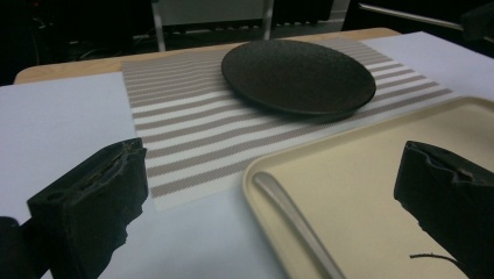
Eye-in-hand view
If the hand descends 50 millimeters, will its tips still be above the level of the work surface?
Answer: yep
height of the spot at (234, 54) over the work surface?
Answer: Its height is 22 millimeters.
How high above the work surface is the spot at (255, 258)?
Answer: It's 0 millimeters up.
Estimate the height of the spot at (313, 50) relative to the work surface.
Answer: It's 20 millimeters up.
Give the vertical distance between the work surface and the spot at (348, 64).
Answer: Its height is 20 millimeters.
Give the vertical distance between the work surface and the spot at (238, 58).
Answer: Its height is 19 millimeters.
